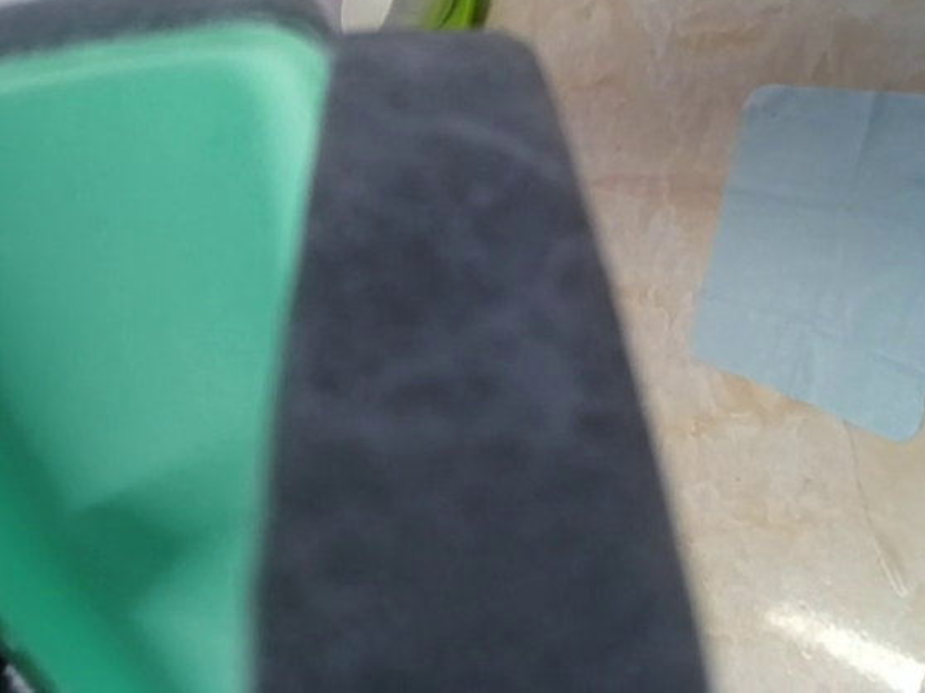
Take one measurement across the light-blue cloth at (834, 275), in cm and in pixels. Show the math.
True span ≈ 13.7 cm
Edge pixels: (804, 400), (878, 93)
Span in pixels = √((878 − 804)² + (400 − 93)²) = 316 px
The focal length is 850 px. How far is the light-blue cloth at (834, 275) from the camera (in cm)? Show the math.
Depth = focal length × true span / span in pixels = 850 × 13.7 / 316 = 36.9 cm
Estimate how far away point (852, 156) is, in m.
0.348
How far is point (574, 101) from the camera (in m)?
0.527
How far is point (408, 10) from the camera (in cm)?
63.5
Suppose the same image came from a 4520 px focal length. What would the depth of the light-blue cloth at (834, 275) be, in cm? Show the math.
Depth = focal length × true span / span in pixels = 4520 × 13.7 / 316 = 196.0 cm
